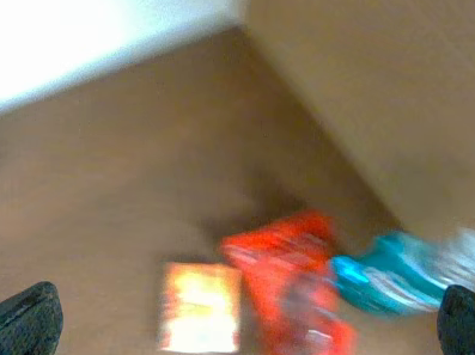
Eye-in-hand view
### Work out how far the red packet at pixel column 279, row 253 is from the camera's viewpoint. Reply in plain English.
Roughly 39.7 cm.

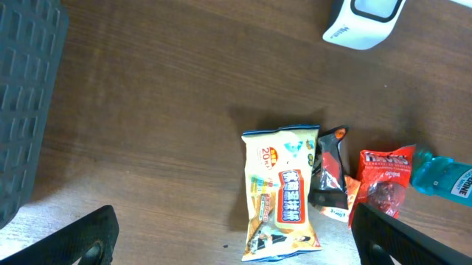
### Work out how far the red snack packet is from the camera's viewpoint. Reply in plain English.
Roughly 40.0 cm.

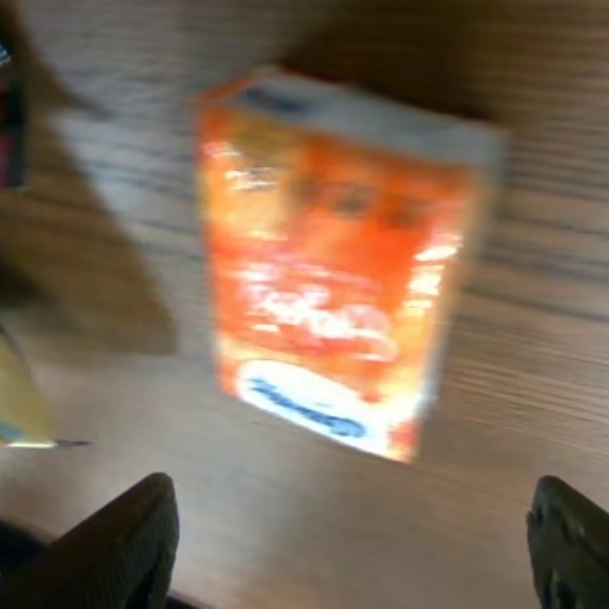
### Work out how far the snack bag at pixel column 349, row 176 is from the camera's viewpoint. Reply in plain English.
Roughly 8.3 cm.

